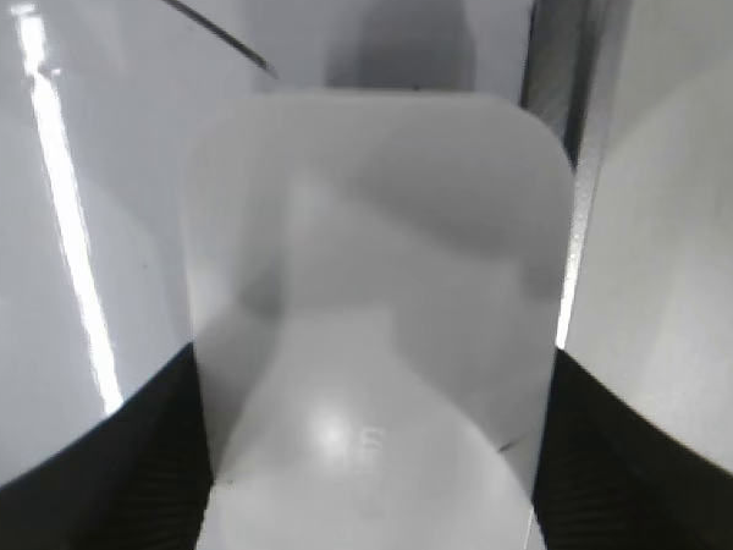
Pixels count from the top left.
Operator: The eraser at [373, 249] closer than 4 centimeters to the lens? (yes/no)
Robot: no
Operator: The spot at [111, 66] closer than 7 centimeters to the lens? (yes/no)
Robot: no
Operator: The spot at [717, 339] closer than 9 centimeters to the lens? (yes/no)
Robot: no
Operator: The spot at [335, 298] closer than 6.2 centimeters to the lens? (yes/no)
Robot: no
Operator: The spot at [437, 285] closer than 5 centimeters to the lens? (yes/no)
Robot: no
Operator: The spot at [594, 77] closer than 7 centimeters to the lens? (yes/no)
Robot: no
